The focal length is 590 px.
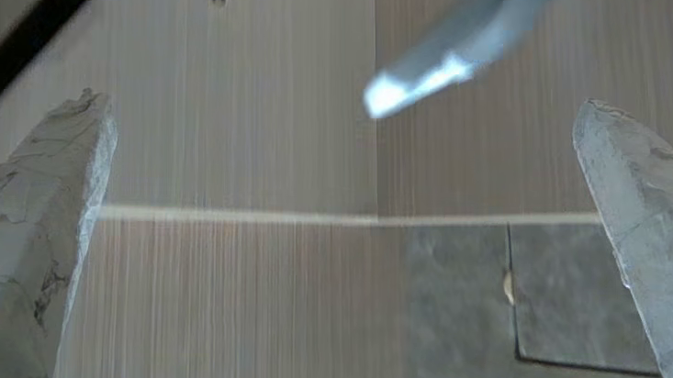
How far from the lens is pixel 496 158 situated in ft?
0.62

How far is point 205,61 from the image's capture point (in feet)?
0.53

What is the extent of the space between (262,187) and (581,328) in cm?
18.7

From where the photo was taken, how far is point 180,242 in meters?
0.17

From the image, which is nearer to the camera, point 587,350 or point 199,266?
point 199,266

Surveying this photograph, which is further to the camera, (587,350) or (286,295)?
(587,350)

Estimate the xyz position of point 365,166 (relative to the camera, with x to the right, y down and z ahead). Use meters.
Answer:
(0.010, -0.008, 0.214)

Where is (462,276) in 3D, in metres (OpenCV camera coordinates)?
(0.068, 0.047, 0.329)

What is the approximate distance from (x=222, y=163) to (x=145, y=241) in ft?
0.10

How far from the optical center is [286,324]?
20.5cm

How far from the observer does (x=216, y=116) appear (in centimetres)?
16.6

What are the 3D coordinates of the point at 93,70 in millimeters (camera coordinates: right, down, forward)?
(-59, -29, 138)

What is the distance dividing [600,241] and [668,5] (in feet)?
0.50

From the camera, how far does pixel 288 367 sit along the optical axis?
8.10 inches

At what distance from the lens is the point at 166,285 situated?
0.553 ft

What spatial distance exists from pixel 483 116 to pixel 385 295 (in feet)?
0.30

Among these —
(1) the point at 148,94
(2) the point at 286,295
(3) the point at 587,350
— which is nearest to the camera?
(1) the point at 148,94

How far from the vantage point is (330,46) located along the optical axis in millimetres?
202

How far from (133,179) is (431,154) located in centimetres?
10.2

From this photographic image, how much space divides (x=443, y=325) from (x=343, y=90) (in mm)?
177

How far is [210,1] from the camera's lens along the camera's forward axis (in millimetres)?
164

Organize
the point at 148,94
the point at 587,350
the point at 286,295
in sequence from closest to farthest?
1. the point at 148,94
2. the point at 286,295
3. the point at 587,350
